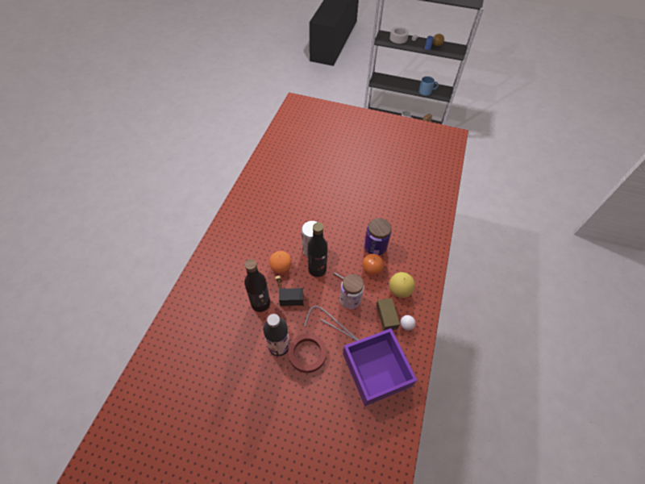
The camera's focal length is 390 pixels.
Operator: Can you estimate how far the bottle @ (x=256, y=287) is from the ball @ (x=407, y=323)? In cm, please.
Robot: 44 cm
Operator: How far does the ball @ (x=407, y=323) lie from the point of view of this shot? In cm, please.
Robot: 113 cm
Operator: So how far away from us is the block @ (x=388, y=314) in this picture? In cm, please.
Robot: 115 cm
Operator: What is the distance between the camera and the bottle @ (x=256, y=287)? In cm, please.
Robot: 107 cm
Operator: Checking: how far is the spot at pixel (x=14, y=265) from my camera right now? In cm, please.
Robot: 233 cm
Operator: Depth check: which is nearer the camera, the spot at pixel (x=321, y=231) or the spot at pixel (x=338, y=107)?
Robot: the spot at pixel (x=321, y=231)
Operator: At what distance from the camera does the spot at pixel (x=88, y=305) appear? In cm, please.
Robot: 219 cm
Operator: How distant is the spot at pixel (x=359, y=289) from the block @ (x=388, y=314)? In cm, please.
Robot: 12 cm
